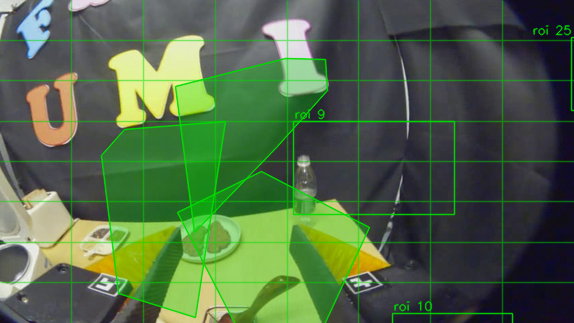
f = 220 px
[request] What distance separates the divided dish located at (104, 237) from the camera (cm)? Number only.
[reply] 46.7
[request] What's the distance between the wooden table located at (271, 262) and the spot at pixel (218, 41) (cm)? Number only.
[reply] 75.5
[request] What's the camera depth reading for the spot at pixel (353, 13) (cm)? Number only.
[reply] 62.0
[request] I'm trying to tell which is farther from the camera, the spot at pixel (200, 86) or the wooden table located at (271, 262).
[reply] spot at pixel (200, 86)
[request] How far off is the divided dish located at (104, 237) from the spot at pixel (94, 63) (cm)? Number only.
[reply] 70.8
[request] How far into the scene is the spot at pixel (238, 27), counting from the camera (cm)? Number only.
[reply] 58.7
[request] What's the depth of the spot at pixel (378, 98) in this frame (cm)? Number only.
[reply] 74.4
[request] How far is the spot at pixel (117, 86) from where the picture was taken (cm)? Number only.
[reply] 53.0
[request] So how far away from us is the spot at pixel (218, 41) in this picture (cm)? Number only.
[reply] 59.0
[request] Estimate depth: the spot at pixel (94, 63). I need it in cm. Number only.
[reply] 46.3
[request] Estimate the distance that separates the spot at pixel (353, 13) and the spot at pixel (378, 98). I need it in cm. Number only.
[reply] 38.7
